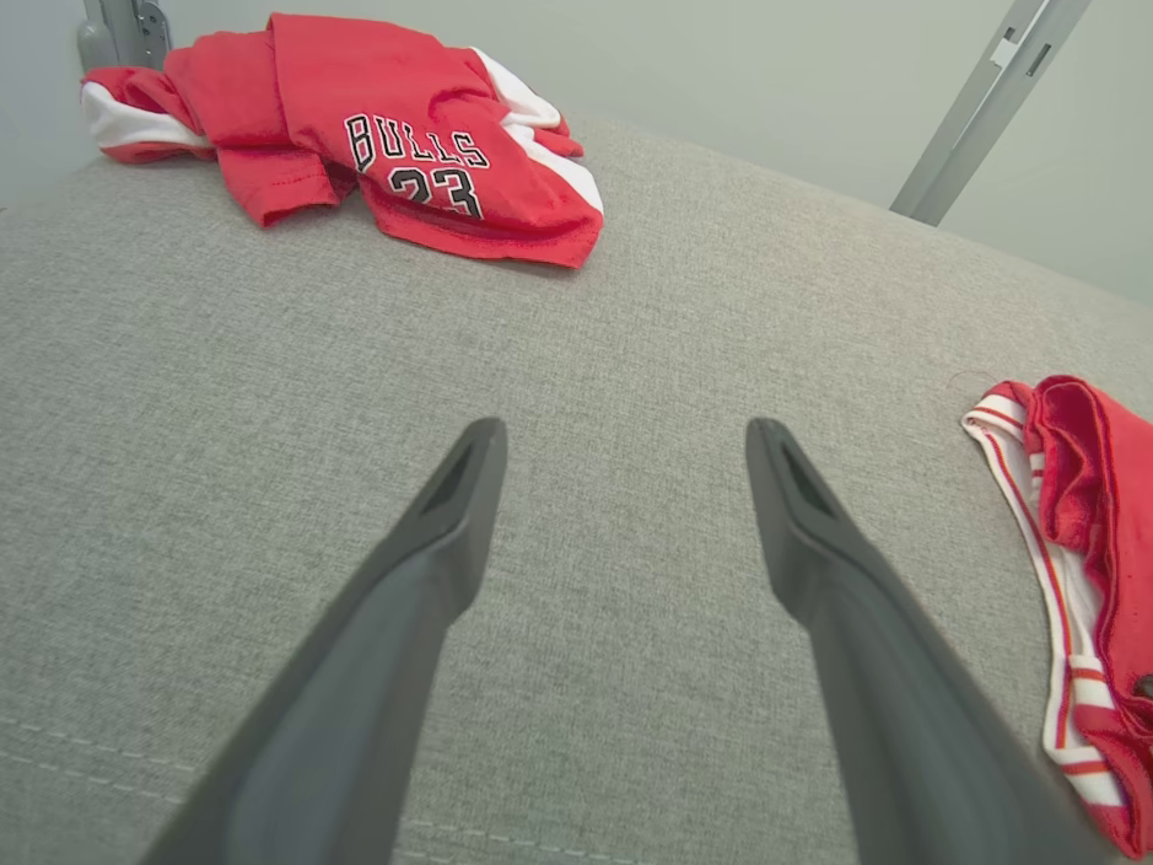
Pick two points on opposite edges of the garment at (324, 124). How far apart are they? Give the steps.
Physical size: about 23.3 cm
Endpoints: (83, 89), (574, 161)
Size in the image = sqrt((574 - 83)^2 + (161 - 89)^2) = 496 px
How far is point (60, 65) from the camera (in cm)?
59.2
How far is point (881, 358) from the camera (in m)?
0.296
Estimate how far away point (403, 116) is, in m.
0.270
